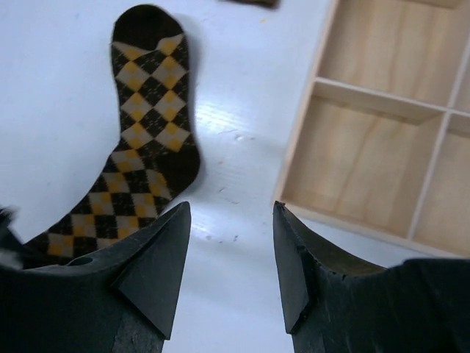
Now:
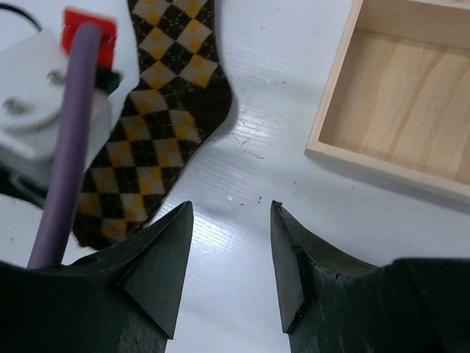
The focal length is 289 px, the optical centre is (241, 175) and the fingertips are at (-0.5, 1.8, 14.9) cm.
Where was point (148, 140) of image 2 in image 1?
[127, 193]
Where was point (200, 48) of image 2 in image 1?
[174, 117]
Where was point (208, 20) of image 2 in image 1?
[183, 93]
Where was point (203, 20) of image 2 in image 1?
[178, 92]
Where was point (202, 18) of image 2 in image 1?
[178, 91]
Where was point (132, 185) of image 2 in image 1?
[110, 231]
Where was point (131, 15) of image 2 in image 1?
[113, 81]
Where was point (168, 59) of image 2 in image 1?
[146, 123]
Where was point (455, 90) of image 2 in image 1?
[389, 148]
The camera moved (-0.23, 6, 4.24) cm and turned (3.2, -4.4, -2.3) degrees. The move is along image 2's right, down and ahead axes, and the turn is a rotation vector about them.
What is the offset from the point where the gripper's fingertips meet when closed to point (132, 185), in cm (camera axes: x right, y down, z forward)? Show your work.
Same point in image 1: (110, 231)
Lens distortion: small
Corrected for the turn = (110, 231) rotated by (-3.2, 4.4, 2.3) degrees = (132, 241)
Disparity in y = 241 − 185 = 56 px
Pixels from centre = 241 − 175 = 66 px
Depth = (focal length × move down − pixels from centre × move ahead) ÷ disparity = (289 × 6 − 66 × 4.24) ÷ 56 = (1734 − 279.84) ÷ 56 = 1454.16 ÷ 56 = 26.0 cm
Right of the camera = (x − centre x) × depth ÷ focal length = (132 − 241) × 26.0 ÷ 289 = -9.8 cm
Down from the camera = (y − centre y) × depth ÷ focal length = (185 − 175) × 26.0 ÷ 289 = 0.9 cm
Offset = (right, down, depth) − fingertips = (-9.8, 0.9, 26.0) − (-0.5, 1.8, 14.9) = (-9.3, -0.9, 11.1) cm
Would the fingertips close on that exact spot? no
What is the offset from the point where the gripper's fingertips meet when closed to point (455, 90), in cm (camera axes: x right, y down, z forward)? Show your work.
Same point in image 1: (389, 148)
Lens distortion: small
Corrected for the turn = (389, 148) rotated by (-3.2, 4.4, 2.3) degrees = (418, 170)
Disparity in y = 170 − 90 = 80 px
Pixels from centre = 170 − 175 = -5 px
Depth = (focal length × move down − pixels from centre × move ahead) ÷ disparity = (289 × 6 − (-5) × 4.24) ÷ 80 = (1734 − (-21.2)) ÷ 80 = 1755.2 ÷ 80 = 21.9 cm
Right of the camera ≈ 16.5 cm
Down from the camera ≈ -6.5 cm
Offset = (right, down, depth) − fingertips = (16.5, -6.5, 21.9) − (-0.5, 1.8, 14.9) = (17.0, -8.3, 7.0) cm
Would the fingertips close on that exact spot? no
